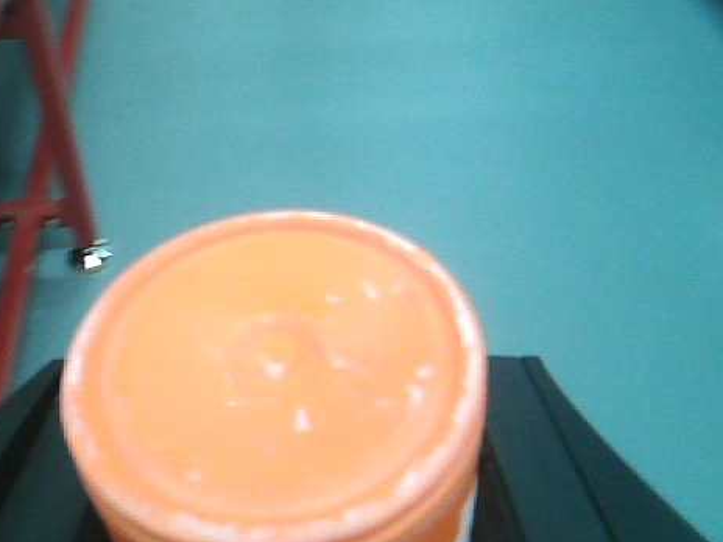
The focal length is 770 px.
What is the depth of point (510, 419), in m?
0.105
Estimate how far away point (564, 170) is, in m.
1.710
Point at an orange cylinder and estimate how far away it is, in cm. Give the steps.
Location: (275, 382)
Opposite edges: (63, 403), (483, 403)
Apparent size = 483 - 63 = 420 px
Actual size ≈ 5.1 cm
Depth = focal length * actual size / apparent size = 770 * 5.1 / 420 = 9.3 cm
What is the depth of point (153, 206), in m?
1.613
